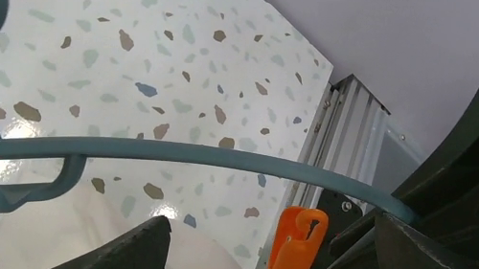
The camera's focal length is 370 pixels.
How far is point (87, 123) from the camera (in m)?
0.329
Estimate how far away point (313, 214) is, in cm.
15.2
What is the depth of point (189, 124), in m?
0.392
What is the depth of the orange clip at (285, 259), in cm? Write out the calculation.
Actual size ≈ 1.9 cm
Opposite edges: (270, 256), (310, 266)
Size in the image = √((310 - 270)² + (266 - 256)²) = 41 px
Depth = focal length × actual size / size in the image = 370 × 1.9 / 41 = 17.1 cm
